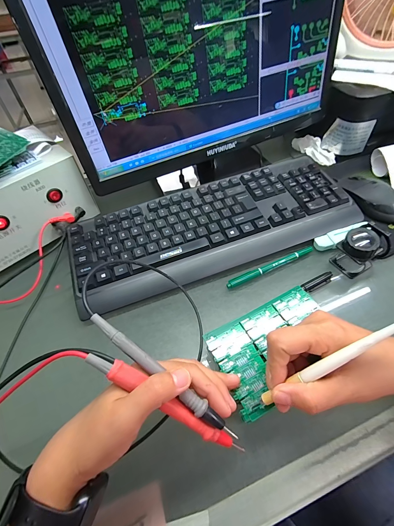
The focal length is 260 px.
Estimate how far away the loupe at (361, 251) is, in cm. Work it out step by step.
Opposite edges: (334, 266), (393, 230)
Real span parallel to the image plane ~ 9.3 cm
Apparent span = sqrt((393 - 334)**2 + (266 - 230)**2) = 69 px
Distance = focal length * real span / apparent span = 260 * 9.3 / 69 = 35.0 cm
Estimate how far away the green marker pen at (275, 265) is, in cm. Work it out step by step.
Opposite edges: (226, 286), (312, 247)
Real span parallel to the image plane ~ 13.5 cm
Apparent span = sqrt((312 - 226)**2 + (286 - 247)**2) = 94 px
Distance = focal length * real span / apparent span = 260 * 13.5 / 94 = 37.3 cm
